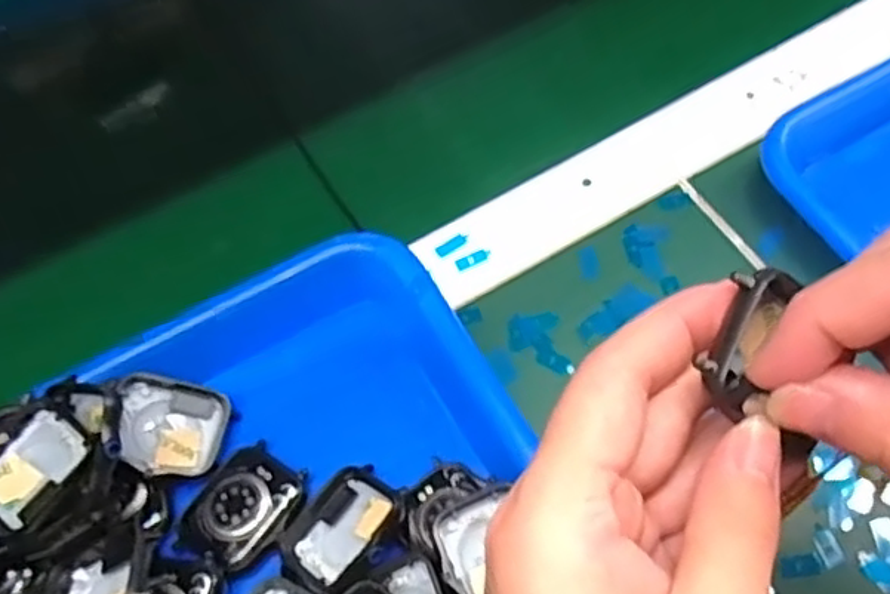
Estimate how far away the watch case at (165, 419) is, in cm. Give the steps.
Opposite edges: (116, 421), (230, 421)
True size: about 4.4 cm
Apparent size = 230 - 116 = 114 px
Focal length: about 840 px
Depth = focal length * true size / apparent size = 840 * 4.4 / 114 = 32.4 cm
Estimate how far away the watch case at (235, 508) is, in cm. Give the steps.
Opposite edges: (265, 444), (187, 545)
True size: about 4.8 cm
Apparent size = sqrt((265 - 187)^2 + (545 - 444)^2) = 128 px
Depth = focal length * true size / apparent size = 840 * 4.8 / 128 = 31.5 cm
